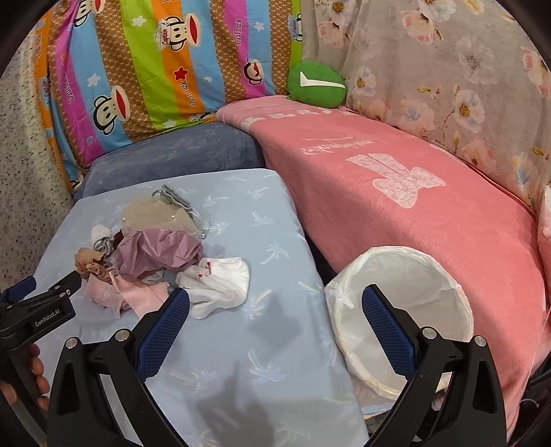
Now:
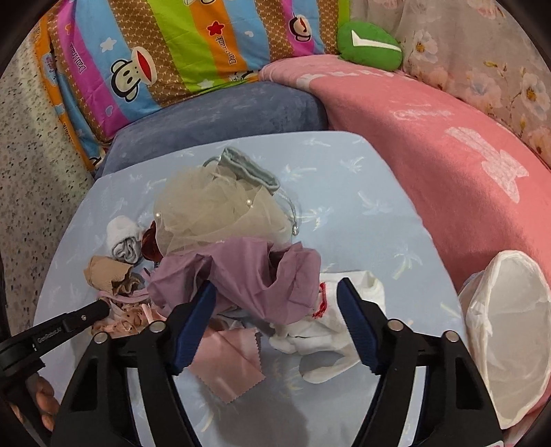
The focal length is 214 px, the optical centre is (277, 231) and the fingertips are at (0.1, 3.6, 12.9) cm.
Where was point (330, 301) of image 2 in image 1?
[213, 272]
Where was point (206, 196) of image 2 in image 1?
[149, 212]
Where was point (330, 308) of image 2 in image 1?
[212, 276]
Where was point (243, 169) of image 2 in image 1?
[172, 197]
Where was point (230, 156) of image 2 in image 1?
[165, 190]
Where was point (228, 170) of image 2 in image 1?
[165, 198]
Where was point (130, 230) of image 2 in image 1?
[106, 233]
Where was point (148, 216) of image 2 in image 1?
[117, 228]
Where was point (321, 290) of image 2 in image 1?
[207, 265]
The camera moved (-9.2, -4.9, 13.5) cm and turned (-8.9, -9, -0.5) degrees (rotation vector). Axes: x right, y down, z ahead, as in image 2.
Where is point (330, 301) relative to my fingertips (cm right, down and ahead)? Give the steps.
Match in image 1: (213, 272)
Lens distortion: too large to triangulate
Depth by eye ≈ 17.5 cm
Right of the camera ≈ 4.6 cm
Down from the camera ≈ 6.1 cm
From the fingertips = (right, down, depth) − fingertips = (4.6, 6.1, 17.5) − (0.1, 3.6, 12.9) = (4.5, 2.5, 4.6) cm
Would closing now pinch that exact spot? no
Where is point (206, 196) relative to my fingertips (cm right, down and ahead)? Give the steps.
Match in image 1: (149, 212)
Lens distortion: too large to triangulate
Depth by eye ≈ 18.4 cm
Right of the camera ≈ -6.4 cm
Down from the camera ≈ -3.2 cm
From the fingertips = (right, down, depth) − fingertips = (-6.4, -3.2, 18.4) − (0.1, 3.6, 12.9) = (-6.5, -6.8, 5.5) cm
Would closing now pinch that exact spot? no
